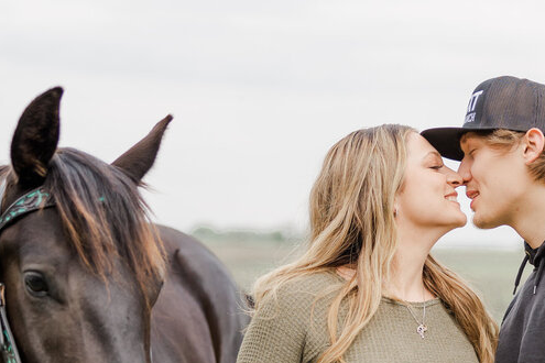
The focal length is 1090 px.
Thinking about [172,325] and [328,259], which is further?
[172,325]

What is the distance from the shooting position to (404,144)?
7.81ft

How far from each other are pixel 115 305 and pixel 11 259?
28 cm

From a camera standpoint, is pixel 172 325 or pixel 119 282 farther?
pixel 172 325

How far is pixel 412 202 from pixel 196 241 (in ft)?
10.4

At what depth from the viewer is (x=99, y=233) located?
7.10ft

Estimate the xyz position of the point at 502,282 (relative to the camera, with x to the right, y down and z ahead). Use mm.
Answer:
(7024, 3071, 32977)

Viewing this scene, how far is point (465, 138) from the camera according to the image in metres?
2.38

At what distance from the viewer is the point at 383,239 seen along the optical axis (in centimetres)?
232

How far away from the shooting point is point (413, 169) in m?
2.36

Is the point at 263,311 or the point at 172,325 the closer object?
the point at 263,311

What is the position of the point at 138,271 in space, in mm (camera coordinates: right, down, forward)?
(-273, 183, 2212)

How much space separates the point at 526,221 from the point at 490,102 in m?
0.27

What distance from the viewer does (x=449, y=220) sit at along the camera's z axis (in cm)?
236

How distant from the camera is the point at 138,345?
212cm

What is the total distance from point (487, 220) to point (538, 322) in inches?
11.5

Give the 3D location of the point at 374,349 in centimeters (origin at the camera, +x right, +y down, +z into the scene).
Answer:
(21, 35, 224)

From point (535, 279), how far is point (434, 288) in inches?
9.5

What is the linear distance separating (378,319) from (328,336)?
133mm

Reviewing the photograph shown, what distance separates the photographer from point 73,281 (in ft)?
7.01

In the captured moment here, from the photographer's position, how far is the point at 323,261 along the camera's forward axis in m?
2.38
